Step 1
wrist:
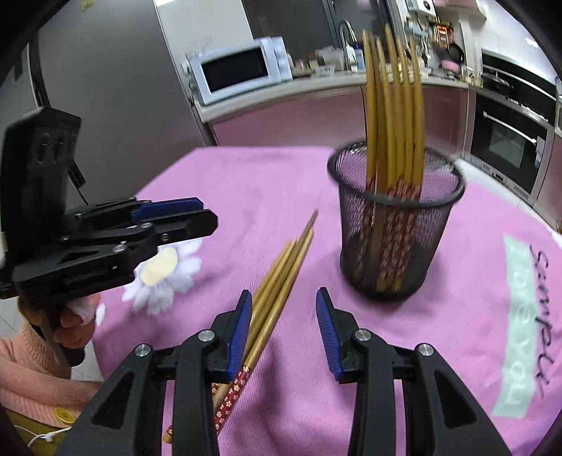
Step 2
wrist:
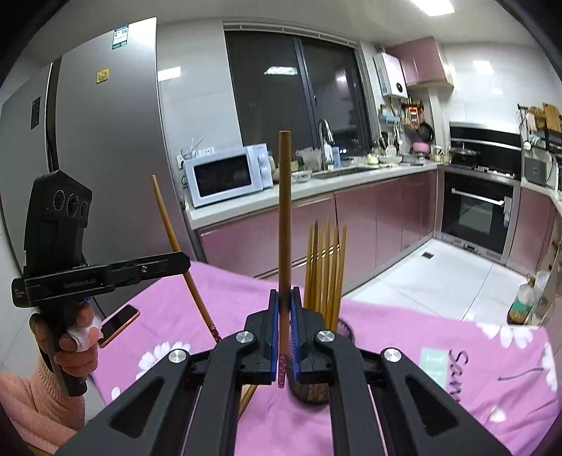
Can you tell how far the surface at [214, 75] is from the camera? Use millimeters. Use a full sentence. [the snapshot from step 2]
The range from the camera to the surface at [214, 75] is 1105 millimeters.
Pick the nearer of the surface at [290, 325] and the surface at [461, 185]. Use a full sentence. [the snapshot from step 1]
Looking at the surface at [290, 325] and the surface at [461, 185], what sits nearer the lens is the surface at [461, 185].
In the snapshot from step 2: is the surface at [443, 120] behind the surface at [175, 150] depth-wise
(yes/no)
Yes.
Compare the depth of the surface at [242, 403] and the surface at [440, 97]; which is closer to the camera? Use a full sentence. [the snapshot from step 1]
Of the surface at [242, 403] and the surface at [440, 97], the lower depth value goes to the surface at [242, 403].
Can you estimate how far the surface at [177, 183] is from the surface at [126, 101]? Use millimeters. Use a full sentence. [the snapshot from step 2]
The actual distance between the surface at [126, 101] and the surface at [177, 183] is close to 772 millimeters.
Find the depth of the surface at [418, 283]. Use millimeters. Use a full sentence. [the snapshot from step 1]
In camera coordinates, the surface at [418, 283] has a depth of 143 millimeters.
